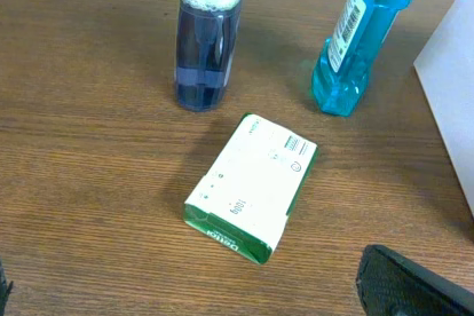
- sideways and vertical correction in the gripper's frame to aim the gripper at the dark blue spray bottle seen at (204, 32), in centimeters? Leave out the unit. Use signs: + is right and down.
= [+1.1, -2.6]
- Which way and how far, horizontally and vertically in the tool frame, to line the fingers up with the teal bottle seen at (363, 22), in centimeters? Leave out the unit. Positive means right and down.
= [+11.2, -3.4]
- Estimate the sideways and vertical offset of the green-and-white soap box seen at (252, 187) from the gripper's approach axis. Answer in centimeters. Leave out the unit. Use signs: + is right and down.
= [+3.9, +5.3]
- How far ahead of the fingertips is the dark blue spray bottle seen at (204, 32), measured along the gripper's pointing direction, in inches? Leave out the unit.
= 6.9
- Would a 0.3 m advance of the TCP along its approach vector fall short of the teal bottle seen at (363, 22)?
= No
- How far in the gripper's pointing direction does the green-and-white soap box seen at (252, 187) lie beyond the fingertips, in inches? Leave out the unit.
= 4.5
